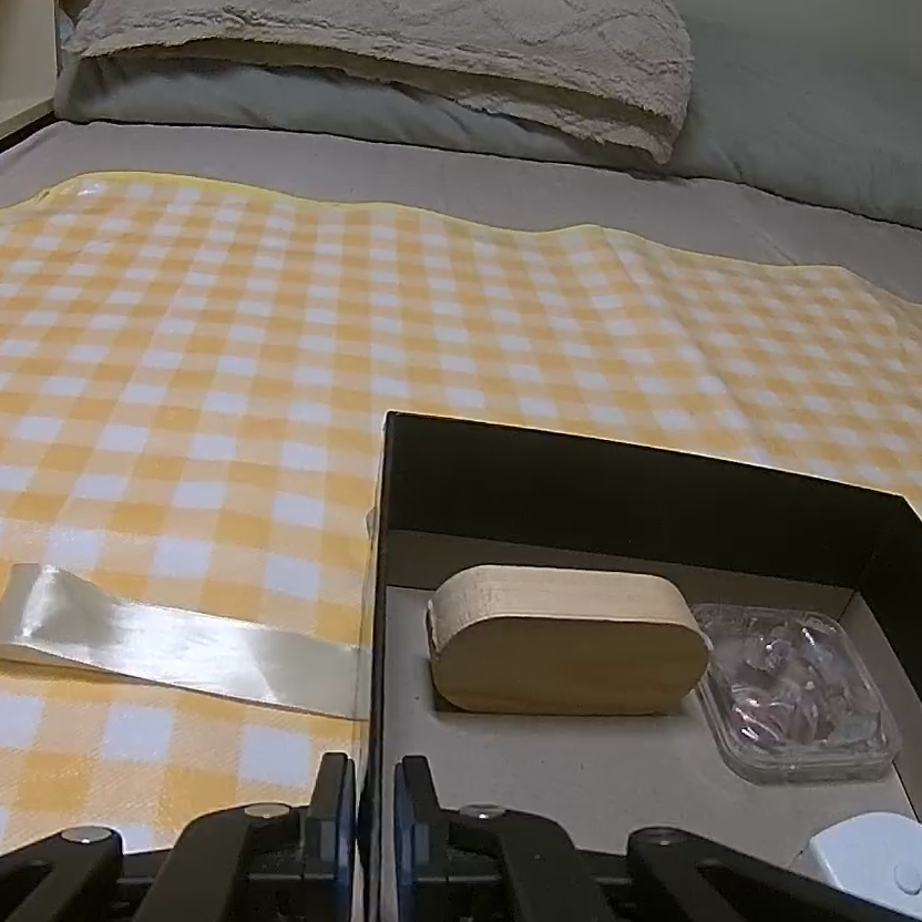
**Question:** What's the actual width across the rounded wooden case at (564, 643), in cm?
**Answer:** about 4.4 centimetres

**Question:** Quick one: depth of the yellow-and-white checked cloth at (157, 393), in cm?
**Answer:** about 35.9 centimetres

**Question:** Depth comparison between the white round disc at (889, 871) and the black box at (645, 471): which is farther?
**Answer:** the black box

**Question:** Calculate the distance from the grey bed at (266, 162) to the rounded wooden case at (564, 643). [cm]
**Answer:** about 63.7 centimetres

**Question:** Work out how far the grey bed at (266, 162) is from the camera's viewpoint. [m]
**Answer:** about 0.693 metres

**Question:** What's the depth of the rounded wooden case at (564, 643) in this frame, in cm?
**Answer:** about 22.5 centimetres

